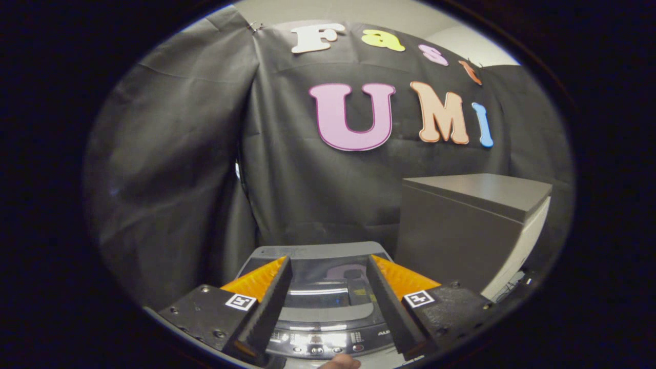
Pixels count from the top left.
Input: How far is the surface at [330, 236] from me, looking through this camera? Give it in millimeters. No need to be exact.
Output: Looks like 628 mm.
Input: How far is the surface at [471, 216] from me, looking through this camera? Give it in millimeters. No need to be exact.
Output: Looks like 160 mm.
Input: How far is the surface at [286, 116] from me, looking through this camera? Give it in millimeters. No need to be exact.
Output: Looks like 529 mm.
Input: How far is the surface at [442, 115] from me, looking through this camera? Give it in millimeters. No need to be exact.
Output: Looks like 501 mm.
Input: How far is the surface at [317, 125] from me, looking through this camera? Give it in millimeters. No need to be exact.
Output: Looks like 541 mm.
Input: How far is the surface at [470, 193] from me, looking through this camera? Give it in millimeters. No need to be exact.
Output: Looks like 173 mm.
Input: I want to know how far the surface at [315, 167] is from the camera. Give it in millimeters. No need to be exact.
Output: Approximately 574 mm.
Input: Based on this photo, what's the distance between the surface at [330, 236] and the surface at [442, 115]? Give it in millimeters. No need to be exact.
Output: Straight line: 726 mm.
